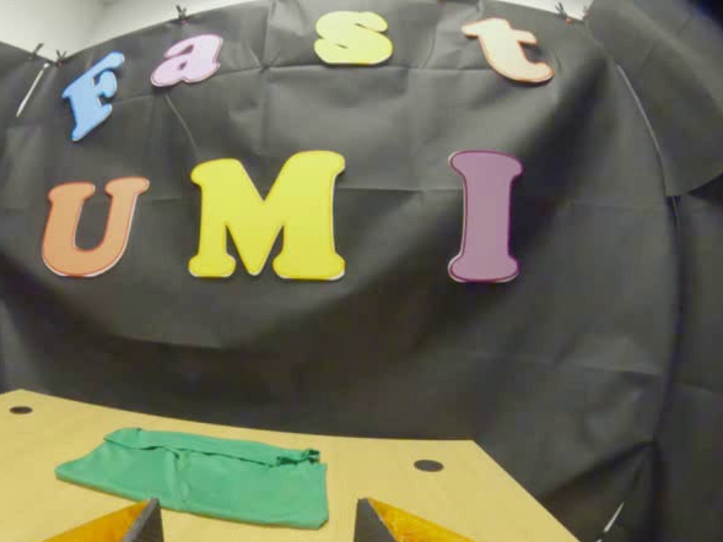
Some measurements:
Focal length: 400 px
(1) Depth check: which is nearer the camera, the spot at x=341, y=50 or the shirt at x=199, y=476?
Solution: the shirt at x=199, y=476
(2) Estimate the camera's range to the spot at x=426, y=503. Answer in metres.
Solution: 0.473 m
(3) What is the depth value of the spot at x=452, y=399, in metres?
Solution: 0.760 m
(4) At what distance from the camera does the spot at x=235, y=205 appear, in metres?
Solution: 0.814 m
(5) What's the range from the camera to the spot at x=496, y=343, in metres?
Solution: 0.752 m
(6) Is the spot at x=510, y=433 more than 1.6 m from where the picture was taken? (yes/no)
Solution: no
